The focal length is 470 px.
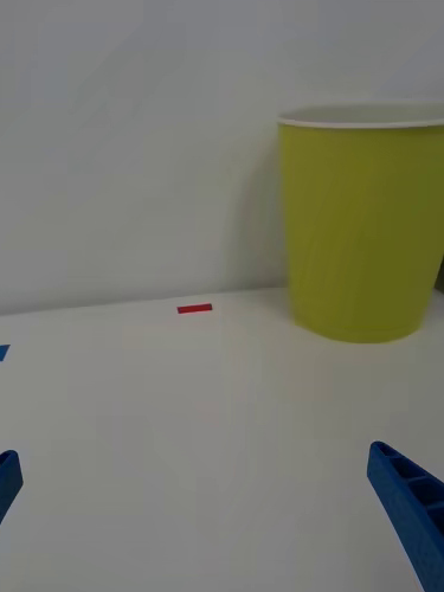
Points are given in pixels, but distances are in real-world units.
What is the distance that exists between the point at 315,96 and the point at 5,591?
0.570 metres

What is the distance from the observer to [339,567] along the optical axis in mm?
282

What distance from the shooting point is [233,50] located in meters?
0.535

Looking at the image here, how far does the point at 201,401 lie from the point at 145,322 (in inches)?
7.14

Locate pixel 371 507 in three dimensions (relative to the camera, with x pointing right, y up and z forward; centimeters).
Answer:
(10.6, -15.0, 32.4)

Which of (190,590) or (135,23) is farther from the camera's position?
(135,23)

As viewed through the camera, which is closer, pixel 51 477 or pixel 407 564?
pixel 407 564

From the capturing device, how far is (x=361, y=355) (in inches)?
19.84

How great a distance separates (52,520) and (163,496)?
0.269 ft

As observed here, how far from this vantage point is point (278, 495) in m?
0.336

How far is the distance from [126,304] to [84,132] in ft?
0.741

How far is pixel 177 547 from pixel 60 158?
45.0 cm

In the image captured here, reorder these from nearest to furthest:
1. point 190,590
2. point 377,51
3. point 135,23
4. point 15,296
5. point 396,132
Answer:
point 190,590
point 396,132
point 135,23
point 377,51
point 15,296

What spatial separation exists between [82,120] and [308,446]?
43.2 cm

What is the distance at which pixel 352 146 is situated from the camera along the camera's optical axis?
41.9 cm

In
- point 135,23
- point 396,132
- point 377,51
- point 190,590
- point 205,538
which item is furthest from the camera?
point 377,51

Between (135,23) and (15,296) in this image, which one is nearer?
(135,23)

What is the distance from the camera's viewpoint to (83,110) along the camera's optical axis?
1.760ft

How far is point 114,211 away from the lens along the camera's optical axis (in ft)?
1.939

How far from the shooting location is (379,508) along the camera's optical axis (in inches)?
12.67

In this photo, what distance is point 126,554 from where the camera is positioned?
294 mm

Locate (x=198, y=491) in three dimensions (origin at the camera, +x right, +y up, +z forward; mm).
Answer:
(-18, -148, 342)

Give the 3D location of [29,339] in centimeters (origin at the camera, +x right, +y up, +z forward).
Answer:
(-24.2, -5.4, 56.9)
